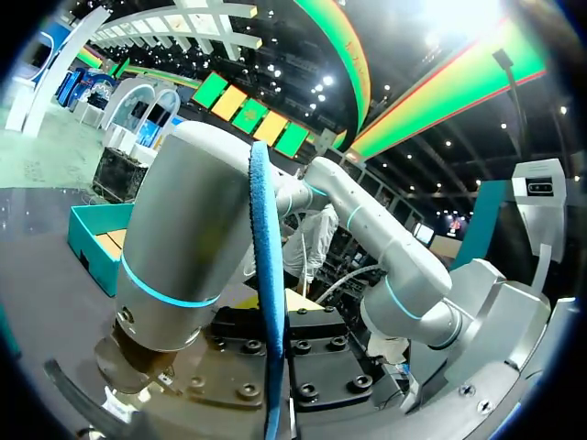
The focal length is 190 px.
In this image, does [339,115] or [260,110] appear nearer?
[339,115]

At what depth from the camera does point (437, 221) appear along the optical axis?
6305 mm

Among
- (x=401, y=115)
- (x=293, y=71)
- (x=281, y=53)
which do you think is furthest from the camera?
(x=293, y=71)

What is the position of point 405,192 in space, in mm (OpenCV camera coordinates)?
(4925, -1128, 6902)

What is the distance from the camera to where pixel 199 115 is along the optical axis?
21.003 ft

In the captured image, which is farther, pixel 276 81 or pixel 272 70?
pixel 276 81

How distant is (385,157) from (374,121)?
212.6 centimetres

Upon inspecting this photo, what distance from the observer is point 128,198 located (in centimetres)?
204.1

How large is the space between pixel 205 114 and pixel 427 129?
788.6 centimetres

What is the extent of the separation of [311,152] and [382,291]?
750.8 centimetres

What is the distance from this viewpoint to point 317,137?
716.1 centimetres

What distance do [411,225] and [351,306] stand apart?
1.497 metres

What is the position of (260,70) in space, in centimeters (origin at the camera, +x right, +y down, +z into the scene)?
(-98.8, -553.1, 559.3)

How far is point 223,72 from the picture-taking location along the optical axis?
577.1cm

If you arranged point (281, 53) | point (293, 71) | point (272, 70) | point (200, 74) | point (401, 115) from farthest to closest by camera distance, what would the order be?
point (200, 74)
point (272, 70)
point (293, 71)
point (281, 53)
point (401, 115)

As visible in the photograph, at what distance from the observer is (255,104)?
268.33 inches

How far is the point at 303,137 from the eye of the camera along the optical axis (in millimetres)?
7080

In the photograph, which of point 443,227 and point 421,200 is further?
point 421,200

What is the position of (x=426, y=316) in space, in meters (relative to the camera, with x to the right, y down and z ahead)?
(0.264, 0.184, 0.260)

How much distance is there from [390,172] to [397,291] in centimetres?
798.1

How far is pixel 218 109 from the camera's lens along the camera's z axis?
6445 mm

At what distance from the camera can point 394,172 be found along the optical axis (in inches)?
270.27

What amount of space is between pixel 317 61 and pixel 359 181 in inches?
170.31
